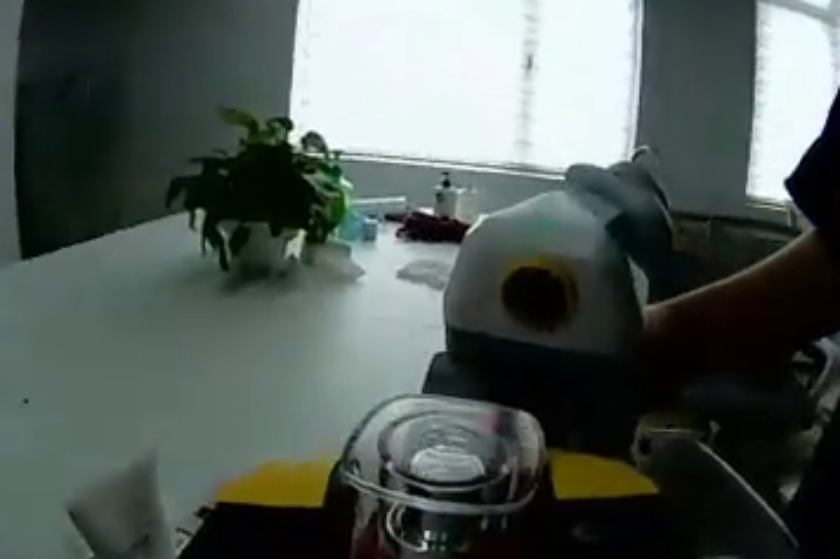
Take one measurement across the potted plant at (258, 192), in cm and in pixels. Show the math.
True span ≈ 32.6 cm
Edges: (206, 156), (324, 239)
Apparent span = √((324 − 206)² + (239 − 156)²) = 144 px
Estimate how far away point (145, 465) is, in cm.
20.8
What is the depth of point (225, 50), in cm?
256.9
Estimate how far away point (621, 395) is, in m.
0.172
